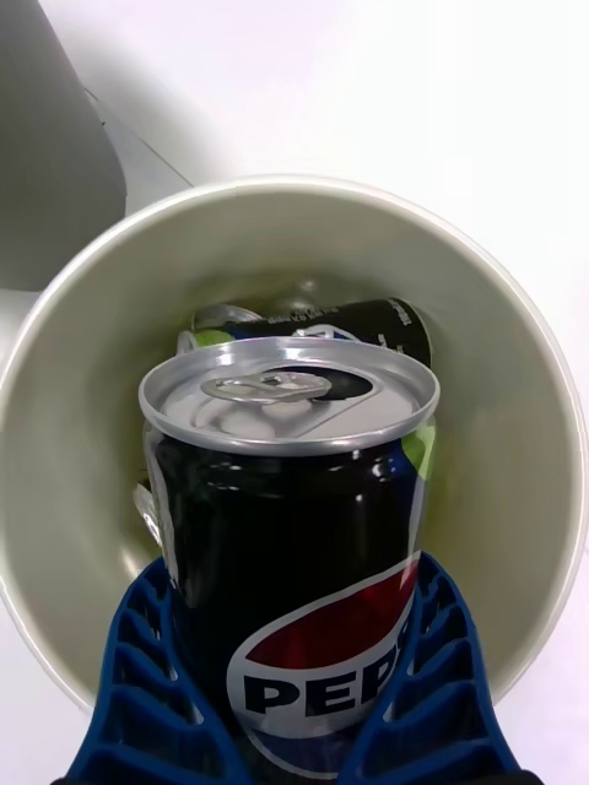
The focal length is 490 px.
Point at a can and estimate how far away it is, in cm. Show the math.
Position in the image: (399, 325)
Edge pixels: (193, 320), (427, 333)
Apparent size = √((427 - 193)² + (333 - 320)²) = 234 px
Real size ≈ 11.1 cm
Depth = focal length × real size / apparent size = 490 × 11.1 / 234 = 23.2 cm
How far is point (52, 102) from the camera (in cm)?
24.7
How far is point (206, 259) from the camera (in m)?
0.207
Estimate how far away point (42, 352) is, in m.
0.175
